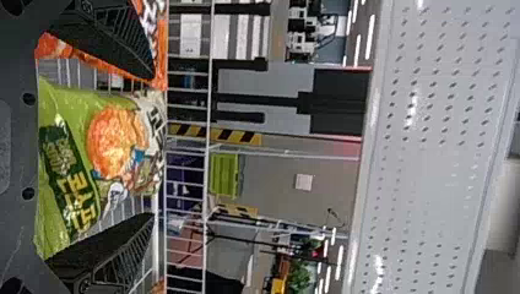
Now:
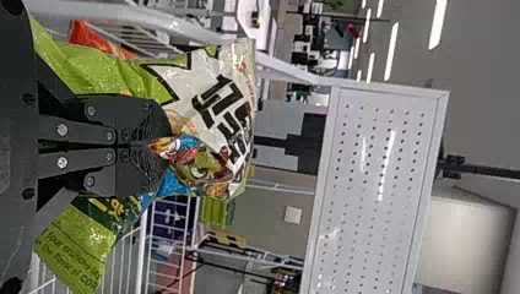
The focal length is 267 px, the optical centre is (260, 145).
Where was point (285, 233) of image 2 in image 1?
[296, 200]
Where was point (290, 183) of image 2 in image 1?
[299, 149]
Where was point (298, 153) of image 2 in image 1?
[311, 112]
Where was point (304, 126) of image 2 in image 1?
[316, 83]
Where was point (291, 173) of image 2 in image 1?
[300, 139]
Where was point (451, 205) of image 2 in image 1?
hidden
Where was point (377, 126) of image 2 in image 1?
[446, 31]
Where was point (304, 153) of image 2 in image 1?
[318, 112]
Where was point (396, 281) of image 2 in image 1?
[468, 224]
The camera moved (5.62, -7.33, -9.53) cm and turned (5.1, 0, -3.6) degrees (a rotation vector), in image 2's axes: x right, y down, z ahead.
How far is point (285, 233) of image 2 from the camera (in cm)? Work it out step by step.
Match in image 1: (296, 200)
Lens distortion: small
Without the rotation = (296, 200) rotated by (-5.1, 0, 3.6) degrees = (292, 228)
Parallax in x = 292 − 285 = 7 px, too small to triangulate
Depth ≈ 222.2 cm
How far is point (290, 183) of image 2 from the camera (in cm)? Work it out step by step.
Match in image 1: (299, 149)
Lens distortion: small
Without the rotation = (299, 149) rotated by (-5.1, 0, 3.6) degrees = (298, 175)
Parallax in x = 298 − 290 = 8 px, too small to triangulate
Depth ≈ 222.6 cm
